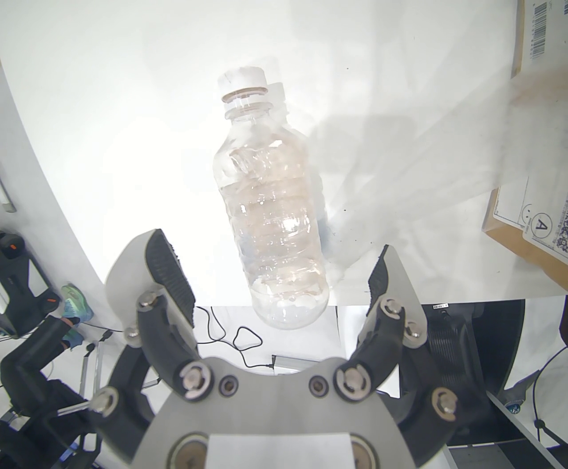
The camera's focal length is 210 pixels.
> Next, the distance between the surface at (345, 71) and the surface at (70, 284). Reply in plain English.
Straight-line distance, the surface at (345, 71) to the surface at (70, 284): 1.758 meters.
> Taking 0.3 meters as the threshold, is the surface at (345, 71) beyond it from the camera? (yes/no)
no
> I'd like to know the distance between the surface at (286, 94) and the surface at (88, 241). Answer in a sentence.
As the crow flies, the surface at (286, 94) to the surface at (88, 241) is 0.285 meters.
> i need the depth for the surface at (88, 241)
Answer in a sentence.
The photo places the surface at (88, 241) at a depth of 0.254 meters.
> Based on this photo, what's the distance between the surface at (367, 236) and the surface at (369, 174)? Answer in a sentence.
The actual distance between the surface at (367, 236) and the surface at (369, 174) is close to 0.054 meters.
> What's the distance from my viewpoint to the surface at (367, 236)? Answer in a sentence.
The camera is separated from the surface at (367, 236) by 0.188 meters.
> farther from camera: the surface at (286, 94) or the surface at (70, 284)? Answer in a sentence.
Of the surface at (286, 94) and the surface at (70, 284), the camera is farther from the surface at (70, 284).
> how much further is the surface at (348, 245) than the surface at (369, 174) from the cam
Answer in a sentence.
Subtracting the depth of the surface at (369, 174) from that of the surface at (348, 245) gives 0.029 meters.
